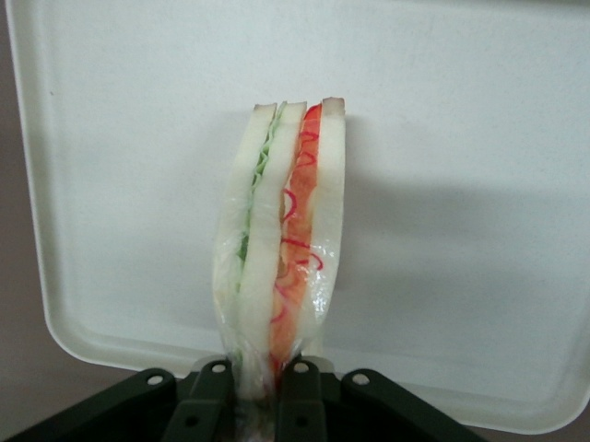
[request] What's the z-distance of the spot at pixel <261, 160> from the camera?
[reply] About 6.3 inches
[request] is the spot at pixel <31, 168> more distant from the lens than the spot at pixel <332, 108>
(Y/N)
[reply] Y
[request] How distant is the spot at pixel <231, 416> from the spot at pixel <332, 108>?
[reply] About 5.4 inches
